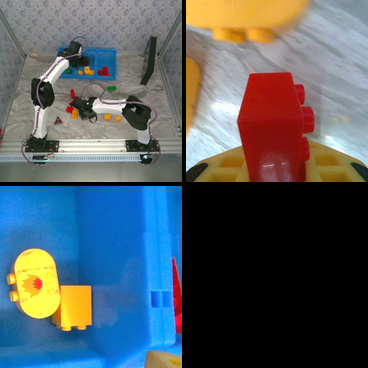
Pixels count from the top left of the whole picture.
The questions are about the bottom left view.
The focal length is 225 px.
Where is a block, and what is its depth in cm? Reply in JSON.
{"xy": [74, 307], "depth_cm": 21.4}
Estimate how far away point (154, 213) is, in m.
0.160
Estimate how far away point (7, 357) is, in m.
0.194
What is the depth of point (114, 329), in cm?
18.9
